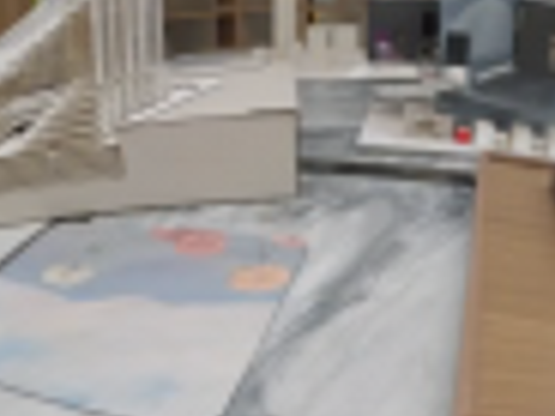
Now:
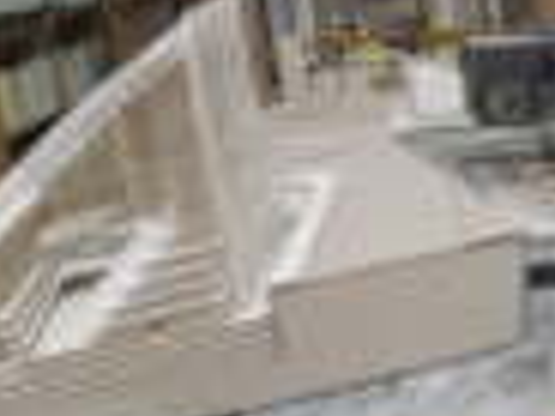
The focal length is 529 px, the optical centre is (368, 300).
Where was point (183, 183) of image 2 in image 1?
[79, 57]
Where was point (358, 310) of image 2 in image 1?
[172, 149]
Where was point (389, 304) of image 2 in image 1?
[192, 148]
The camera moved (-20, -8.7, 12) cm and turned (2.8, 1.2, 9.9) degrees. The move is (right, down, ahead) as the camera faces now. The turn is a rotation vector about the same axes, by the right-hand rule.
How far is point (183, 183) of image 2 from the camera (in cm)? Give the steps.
In image 1: (79, 57)
Lens distortion: too large to triangulate
Depth by eye ≈ 26.8 cm
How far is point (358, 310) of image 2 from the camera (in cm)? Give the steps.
In image 1: (172, 149)
Lens distortion: too large to triangulate
Depth by eye ≈ 32.3 cm
